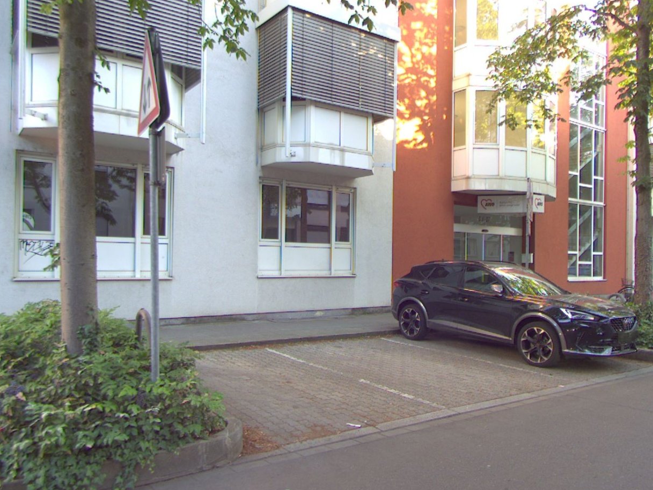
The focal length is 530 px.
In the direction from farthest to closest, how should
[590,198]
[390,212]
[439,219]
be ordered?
[590,198], [439,219], [390,212]

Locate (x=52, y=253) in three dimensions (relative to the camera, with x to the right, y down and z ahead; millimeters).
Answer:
(-2152, 67, 4093)

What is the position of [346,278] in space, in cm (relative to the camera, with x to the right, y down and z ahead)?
(50, 81, 1308)

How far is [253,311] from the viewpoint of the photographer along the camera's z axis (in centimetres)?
1151

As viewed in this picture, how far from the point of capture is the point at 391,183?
1435 cm

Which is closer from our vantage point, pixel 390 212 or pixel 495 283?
pixel 495 283

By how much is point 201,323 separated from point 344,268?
13.8 feet

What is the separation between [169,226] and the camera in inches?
411

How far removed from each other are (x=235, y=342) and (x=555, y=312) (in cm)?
498

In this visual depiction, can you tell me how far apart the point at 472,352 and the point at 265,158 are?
18.9 feet

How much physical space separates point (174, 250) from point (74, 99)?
21.7ft

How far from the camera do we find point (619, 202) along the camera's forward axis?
21.9m

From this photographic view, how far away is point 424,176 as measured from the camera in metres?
15.1

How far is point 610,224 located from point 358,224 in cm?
1339

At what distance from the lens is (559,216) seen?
63.3 ft

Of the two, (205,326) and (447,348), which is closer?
(447,348)

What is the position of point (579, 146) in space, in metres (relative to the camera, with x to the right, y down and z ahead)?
(10.14, -3.79, 21.52)

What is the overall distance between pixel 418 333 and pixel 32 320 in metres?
7.03

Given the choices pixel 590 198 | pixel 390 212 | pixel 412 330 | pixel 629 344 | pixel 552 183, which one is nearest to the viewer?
pixel 629 344

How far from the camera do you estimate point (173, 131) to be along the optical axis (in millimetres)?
9457

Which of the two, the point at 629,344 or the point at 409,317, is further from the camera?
the point at 409,317

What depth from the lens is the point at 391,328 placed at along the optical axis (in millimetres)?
10757

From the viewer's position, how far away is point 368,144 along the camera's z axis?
12.2 m
